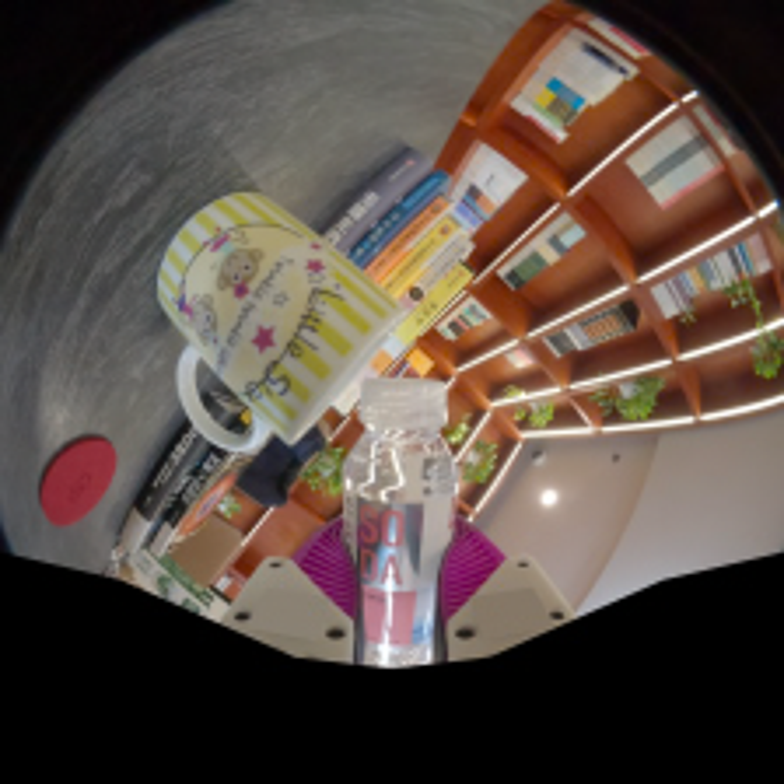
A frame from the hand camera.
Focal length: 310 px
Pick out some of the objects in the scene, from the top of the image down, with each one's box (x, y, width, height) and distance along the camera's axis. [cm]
1. book: [448, 144, 80, 76]; 103.6 cm
2. book: [318, 147, 112, 105]; 18.4 cm
3. book: [346, 172, 106, 98]; 20.2 cm
4. yellow striped mug: [158, 192, 244, 260]; 9.3 cm
5. book: [364, 196, 88, 84]; 23.2 cm
6. book: [382, 214, 84, 84]; 25.4 cm
7. book: [497, 214, 87, 76]; 116.3 cm
8. book: [399, 234, 77, 74]; 27.1 cm
9. book: [396, 266, 76, 80]; 29.3 cm
10. green potted plant: [592, 378, 73, 42]; 127.3 cm
11. green potted plant: [514, 402, 39, 28]; 212.4 cm
12. green potted plant: [444, 413, 25, 31]; 235.8 cm
13. green potted plant: [462, 441, 35, 42]; 234.2 cm
14. green potted plant: [301, 444, 45, 53]; 205.7 cm

